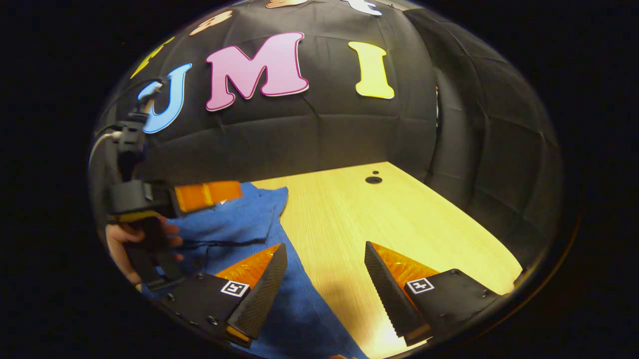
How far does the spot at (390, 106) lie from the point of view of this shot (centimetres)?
It's about 49.2 centimetres away.
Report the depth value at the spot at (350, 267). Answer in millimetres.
The camera is 207 millimetres from the spot at (350, 267).
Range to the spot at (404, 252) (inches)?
It's roughly 8.3 inches from the lens.
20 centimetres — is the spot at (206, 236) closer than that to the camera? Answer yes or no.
No.
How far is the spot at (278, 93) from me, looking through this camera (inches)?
Roughly 16.5 inches.
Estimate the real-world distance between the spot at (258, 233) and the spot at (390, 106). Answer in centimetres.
I'd say 61.3 centimetres.
